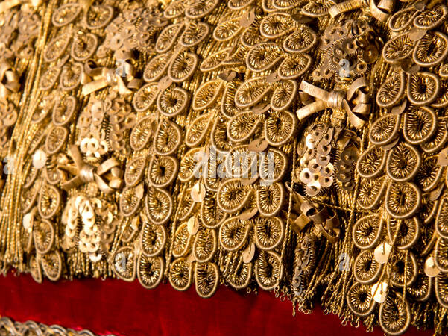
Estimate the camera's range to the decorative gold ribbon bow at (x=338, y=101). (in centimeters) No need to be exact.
61 cm
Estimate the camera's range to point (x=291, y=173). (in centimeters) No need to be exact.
61 cm
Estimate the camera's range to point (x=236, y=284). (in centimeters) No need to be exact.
63 cm
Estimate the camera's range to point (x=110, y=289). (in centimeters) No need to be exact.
68 cm
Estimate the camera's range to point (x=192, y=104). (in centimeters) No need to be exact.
65 cm
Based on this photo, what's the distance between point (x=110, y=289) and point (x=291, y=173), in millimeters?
122 mm
